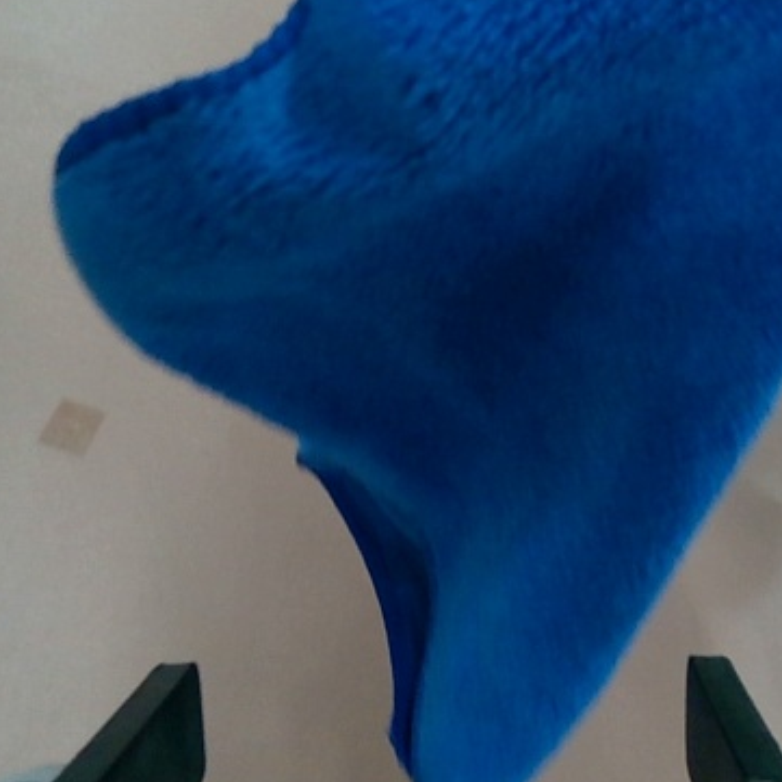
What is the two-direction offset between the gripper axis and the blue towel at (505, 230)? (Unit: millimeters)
right by 11 mm and up by 86 mm
